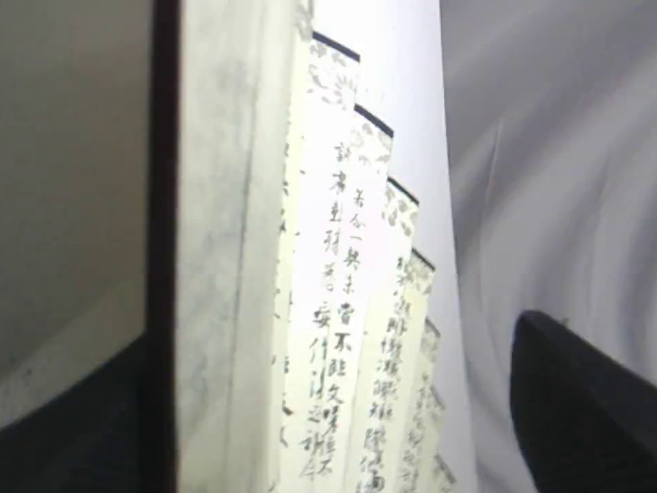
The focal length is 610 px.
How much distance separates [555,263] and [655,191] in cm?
25.3

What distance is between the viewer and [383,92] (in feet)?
0.936

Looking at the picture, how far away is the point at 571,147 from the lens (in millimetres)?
1170

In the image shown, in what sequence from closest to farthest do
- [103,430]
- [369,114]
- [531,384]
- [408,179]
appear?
[103,430], [531,384], [369,114], [408,179]

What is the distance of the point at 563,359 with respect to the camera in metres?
0.097

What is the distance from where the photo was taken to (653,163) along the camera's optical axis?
1.140 metres

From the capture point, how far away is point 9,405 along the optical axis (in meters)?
0.118

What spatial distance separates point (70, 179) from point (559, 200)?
123.3 cm

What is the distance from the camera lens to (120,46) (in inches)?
5.30

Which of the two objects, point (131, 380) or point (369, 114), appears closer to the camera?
point (131, 380)

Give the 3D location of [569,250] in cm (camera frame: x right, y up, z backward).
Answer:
(51.1, -0.8, -130.0)

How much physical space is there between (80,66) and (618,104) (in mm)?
1149

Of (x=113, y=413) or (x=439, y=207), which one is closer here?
(x=113, y=413)

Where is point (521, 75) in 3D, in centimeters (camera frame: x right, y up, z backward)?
(35.6, 31.5, -111.7)

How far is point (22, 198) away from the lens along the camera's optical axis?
0.383ft

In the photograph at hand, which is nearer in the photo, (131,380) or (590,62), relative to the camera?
(131,380)

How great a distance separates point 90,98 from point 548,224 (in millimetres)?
1260

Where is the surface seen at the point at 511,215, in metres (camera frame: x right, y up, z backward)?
(0.386, 0.066, -1.289)

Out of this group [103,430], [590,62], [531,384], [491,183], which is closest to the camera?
[103,430]

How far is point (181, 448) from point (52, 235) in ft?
0.159

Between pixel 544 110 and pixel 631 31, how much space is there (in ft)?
0.640

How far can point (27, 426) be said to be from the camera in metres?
0.080

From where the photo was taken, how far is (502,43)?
109.2 cm
